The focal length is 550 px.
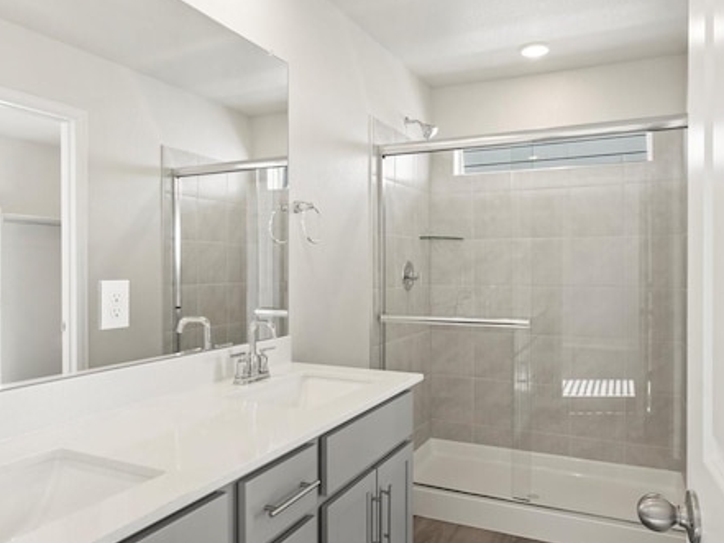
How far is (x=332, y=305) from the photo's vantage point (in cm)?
257

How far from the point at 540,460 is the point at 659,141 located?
1848 mm

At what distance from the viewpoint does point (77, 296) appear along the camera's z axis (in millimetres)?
1483

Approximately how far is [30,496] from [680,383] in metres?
2.82

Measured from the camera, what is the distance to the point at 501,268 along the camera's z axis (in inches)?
122

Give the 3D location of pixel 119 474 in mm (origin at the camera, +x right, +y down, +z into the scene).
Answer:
(-485, 409, 1125)

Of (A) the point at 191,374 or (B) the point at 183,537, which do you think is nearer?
(B) the point at 183,537

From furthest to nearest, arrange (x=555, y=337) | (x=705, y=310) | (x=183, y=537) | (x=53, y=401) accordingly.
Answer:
(x=555, y=337)
(x=53, y=401)
(x=183, y=537)
(x=705, y=310)

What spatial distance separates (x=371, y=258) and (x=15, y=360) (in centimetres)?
184

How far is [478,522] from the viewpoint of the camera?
271 cm

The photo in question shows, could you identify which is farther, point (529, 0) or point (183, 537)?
point (529, 0)

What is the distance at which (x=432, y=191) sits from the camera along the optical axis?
3298 mm

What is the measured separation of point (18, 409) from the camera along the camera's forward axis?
4.33 ft

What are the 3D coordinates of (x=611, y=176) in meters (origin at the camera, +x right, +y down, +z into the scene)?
(1.34, -0.51, 2.88)

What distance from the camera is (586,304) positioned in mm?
2952

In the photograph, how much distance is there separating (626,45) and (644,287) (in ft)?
4.47

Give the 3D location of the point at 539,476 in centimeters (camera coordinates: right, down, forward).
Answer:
(99, 114, 297)

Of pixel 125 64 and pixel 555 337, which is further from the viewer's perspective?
pixel 555 337

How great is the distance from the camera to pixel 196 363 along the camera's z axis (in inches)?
72.3

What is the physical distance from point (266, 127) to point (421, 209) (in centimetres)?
136

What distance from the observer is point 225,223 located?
198 centimetres

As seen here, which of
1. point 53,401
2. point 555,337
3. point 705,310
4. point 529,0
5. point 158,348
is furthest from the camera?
point 555,337

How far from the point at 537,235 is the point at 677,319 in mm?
829
